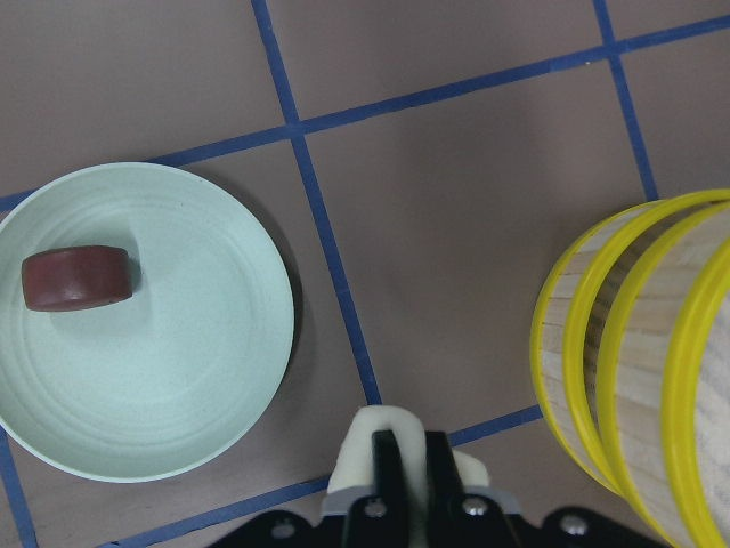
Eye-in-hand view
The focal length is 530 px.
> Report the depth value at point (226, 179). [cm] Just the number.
36.3
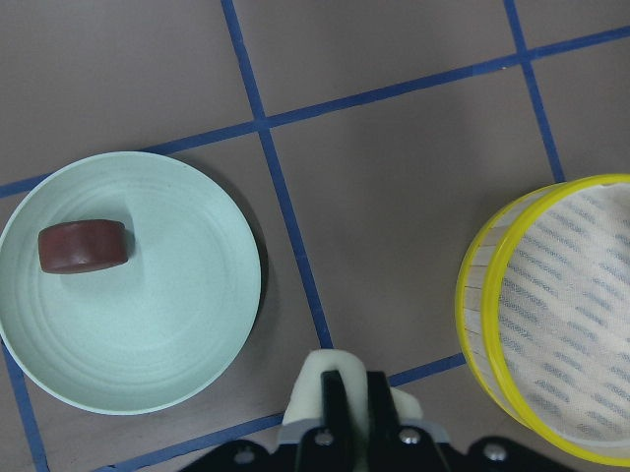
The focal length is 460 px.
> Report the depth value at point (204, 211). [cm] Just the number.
37.3
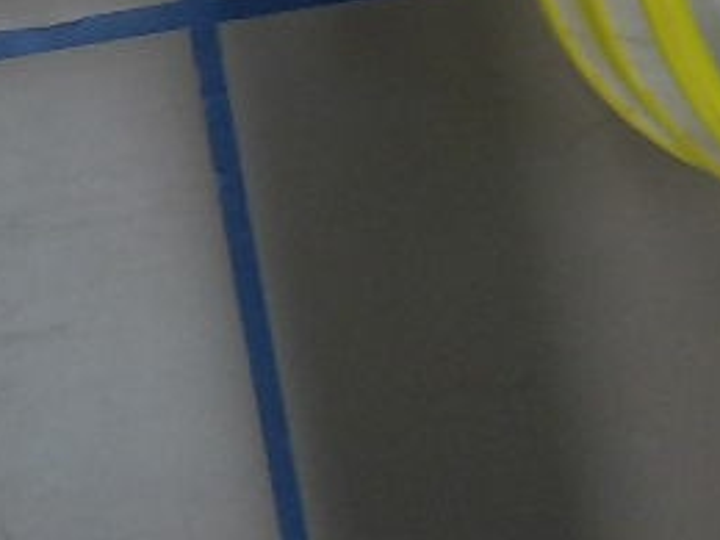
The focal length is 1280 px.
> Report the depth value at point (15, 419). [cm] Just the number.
46.0
